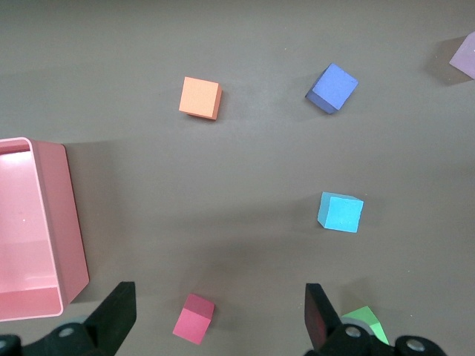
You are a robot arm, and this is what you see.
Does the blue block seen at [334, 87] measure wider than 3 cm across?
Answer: Yes
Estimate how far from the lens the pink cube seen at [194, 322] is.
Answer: 54.3 cm
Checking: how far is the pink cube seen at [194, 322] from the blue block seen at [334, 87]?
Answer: 49.8 cm
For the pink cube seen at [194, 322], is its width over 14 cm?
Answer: No
